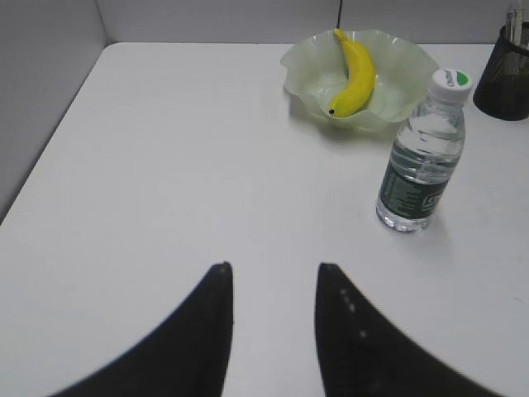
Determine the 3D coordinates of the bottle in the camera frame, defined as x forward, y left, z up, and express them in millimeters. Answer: [348, -139, 35]
